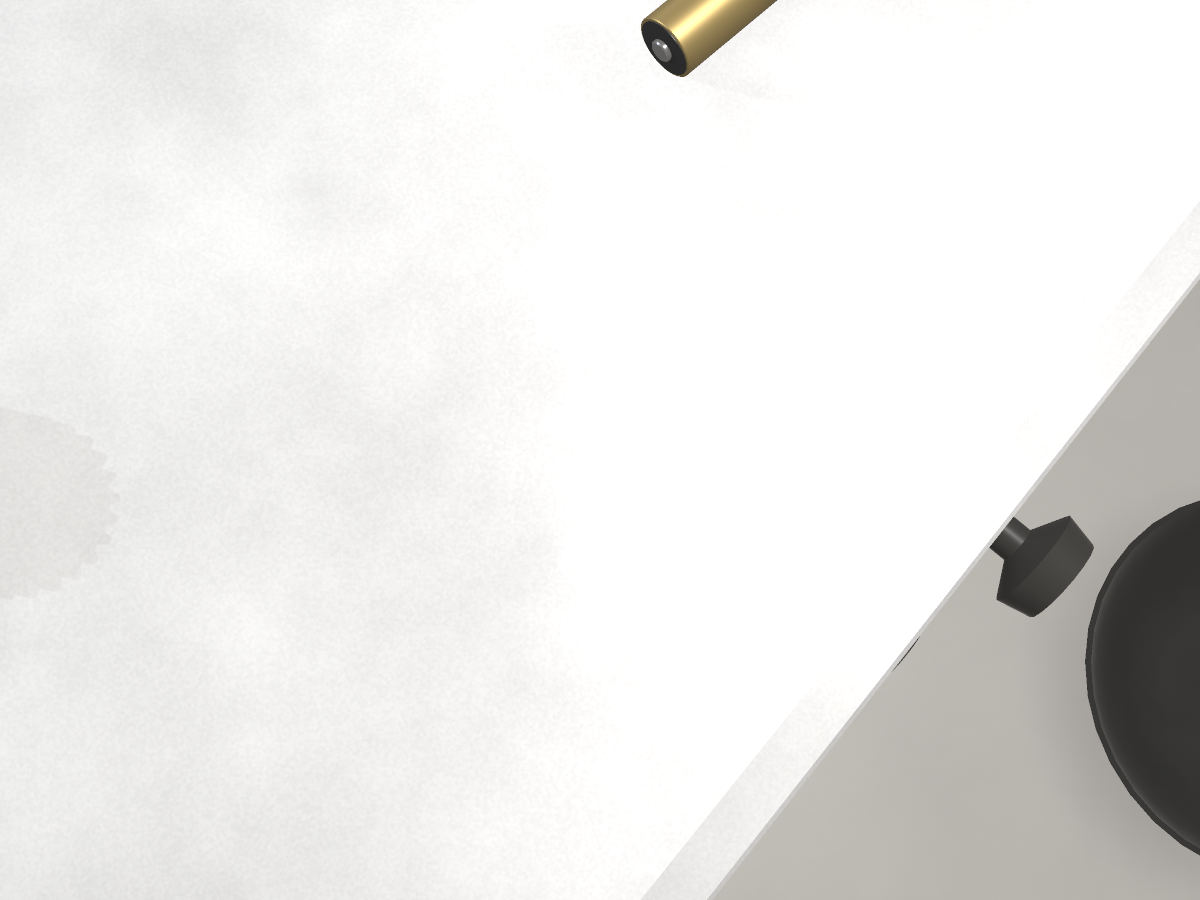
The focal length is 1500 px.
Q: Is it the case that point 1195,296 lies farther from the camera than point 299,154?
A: Yes.
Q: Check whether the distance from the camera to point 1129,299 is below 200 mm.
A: No.
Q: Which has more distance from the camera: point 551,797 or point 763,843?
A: point 763,843
